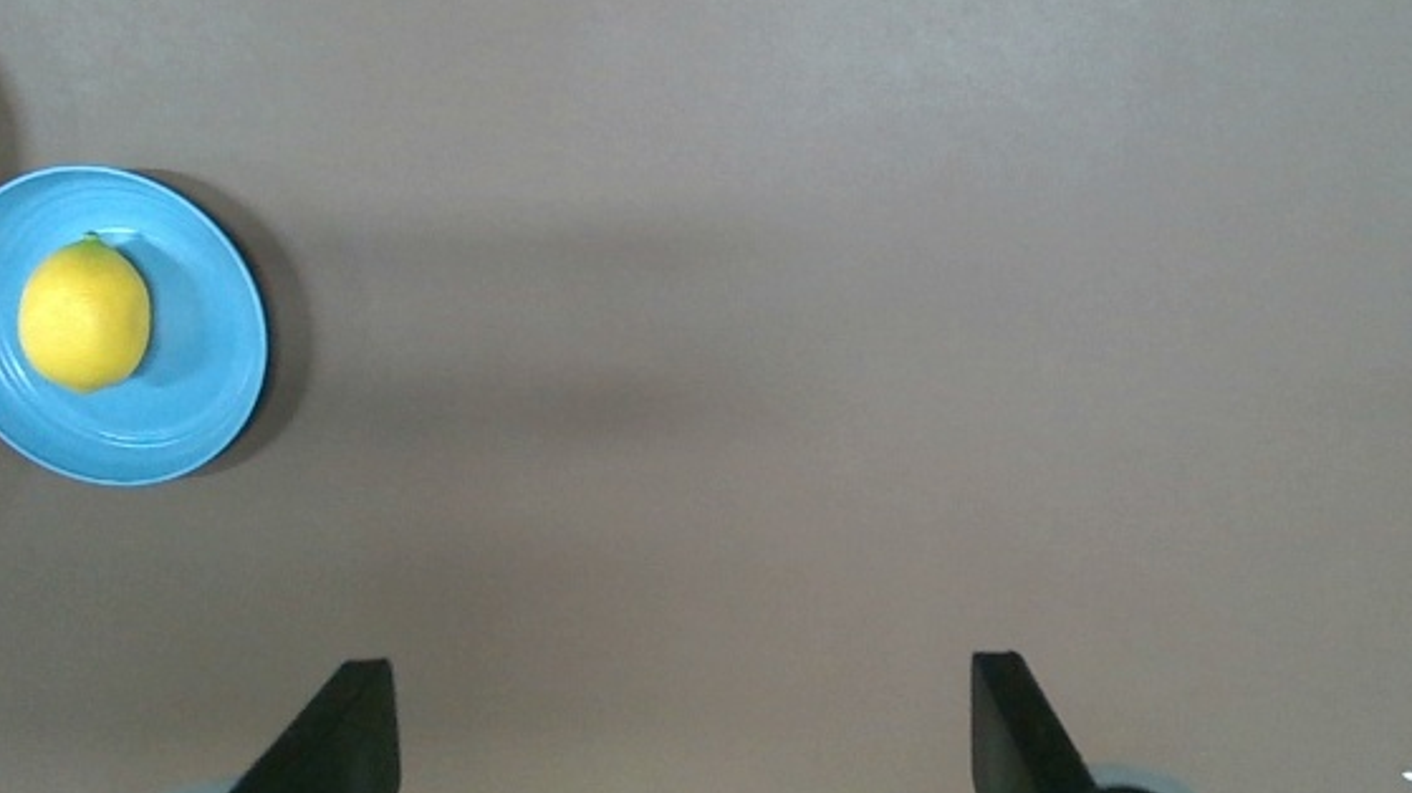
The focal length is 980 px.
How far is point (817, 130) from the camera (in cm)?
58.2
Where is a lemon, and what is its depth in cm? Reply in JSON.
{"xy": [84, 301], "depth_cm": 54.6}
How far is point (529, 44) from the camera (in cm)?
57.4
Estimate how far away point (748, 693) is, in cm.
66.1
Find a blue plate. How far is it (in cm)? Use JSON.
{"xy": [135, 433], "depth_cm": 61.5}
